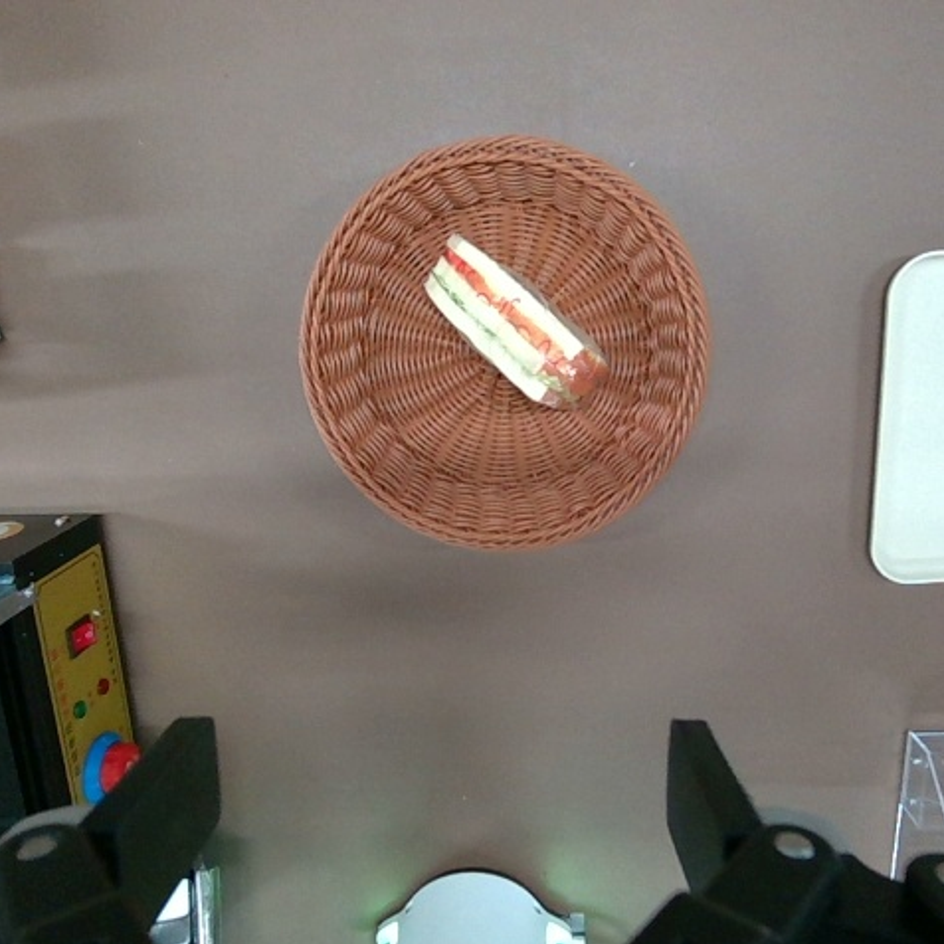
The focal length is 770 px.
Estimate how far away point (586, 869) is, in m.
0.73
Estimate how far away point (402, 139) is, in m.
0.57
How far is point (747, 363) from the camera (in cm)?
60.3
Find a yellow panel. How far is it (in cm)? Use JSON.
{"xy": [74, 654], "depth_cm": 60.2}
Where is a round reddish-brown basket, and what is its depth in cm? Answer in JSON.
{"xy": [440, 464], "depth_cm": 61.4}
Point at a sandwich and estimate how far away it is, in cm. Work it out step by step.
Location: (517, 319)
Endpoints: (484, 355), (537, 297)
Apparent span = √((537 - 484)² + (355 - 297)²) = 79 px
Real span ≈ 5.1 cm
Distance = focal length × real span / apparent span = 770 × 5.1 / 79 = 49.7 cm
